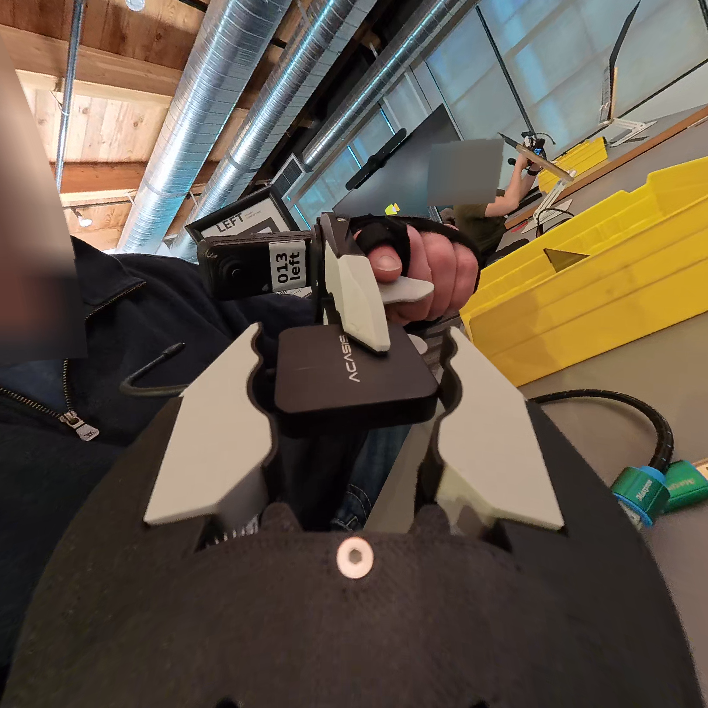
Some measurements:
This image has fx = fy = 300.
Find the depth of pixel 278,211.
approx. 79.0 cm
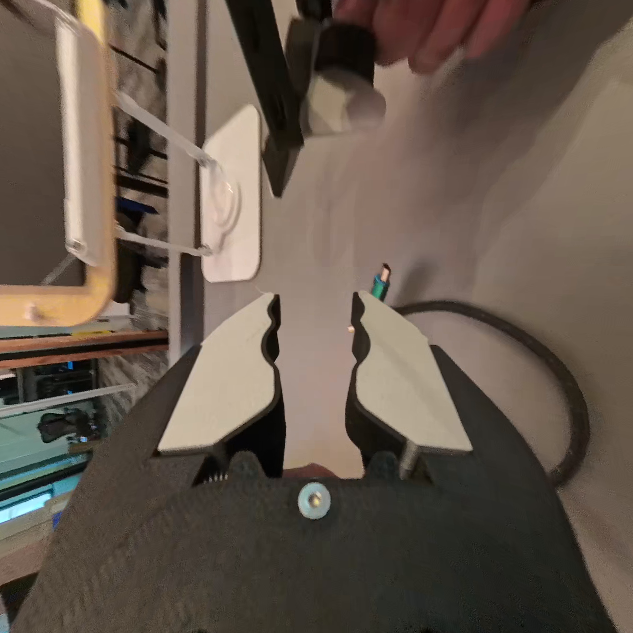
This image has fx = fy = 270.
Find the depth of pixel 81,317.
approx. 26.7 cm
